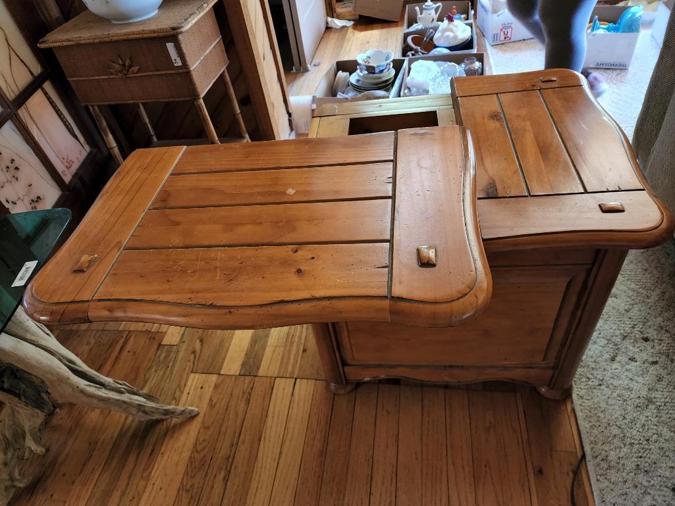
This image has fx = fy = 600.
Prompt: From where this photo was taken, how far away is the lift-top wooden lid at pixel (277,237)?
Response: 38.8 inches

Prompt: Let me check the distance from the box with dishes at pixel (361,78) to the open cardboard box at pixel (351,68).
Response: 7.5 inches

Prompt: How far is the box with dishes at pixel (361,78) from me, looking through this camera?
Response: 86.0 inches

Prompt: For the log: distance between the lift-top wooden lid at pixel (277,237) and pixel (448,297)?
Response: 11.8 inches

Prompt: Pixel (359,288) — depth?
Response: 35.3 inches

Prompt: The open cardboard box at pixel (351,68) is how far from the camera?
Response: 92.5 inches

